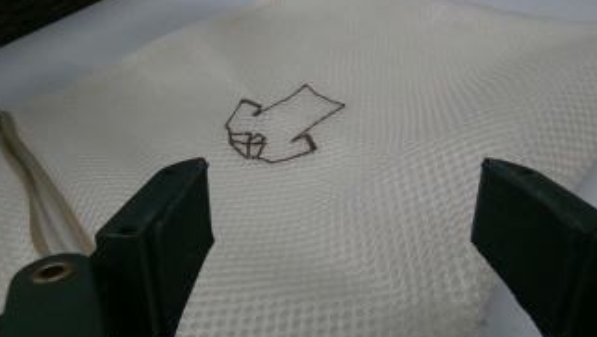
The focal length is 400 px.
Q: ok so the surface at <334, 224> and the zipper at pixel <28, 169>, which one is further away from the camera in this shot
A: the zipper at pixel <28, 169>
Q: Say the depth of the bag at pixel <360, 102>. Round it. Say it as you would aloud.
A: twenty-three centimetres
Q: What's the depth of the surface at <475, 4> in this frame? Round it. Say it as you would aloud.
A: twenty-nine centimetres
